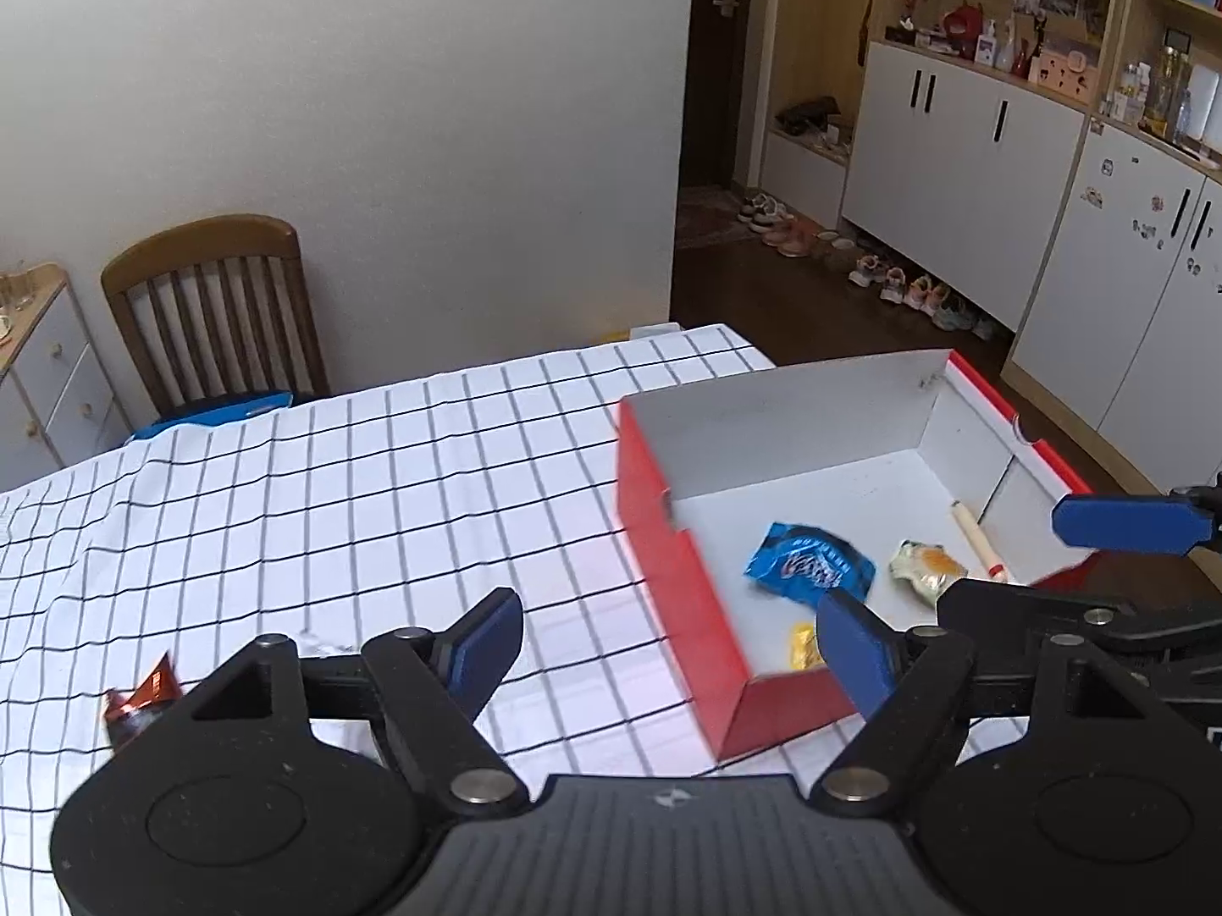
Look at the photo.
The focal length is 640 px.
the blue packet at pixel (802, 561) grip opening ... 4.6 centimetres.
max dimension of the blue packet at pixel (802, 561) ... 7.2 centimetres.
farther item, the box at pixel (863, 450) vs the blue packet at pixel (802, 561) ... The box.
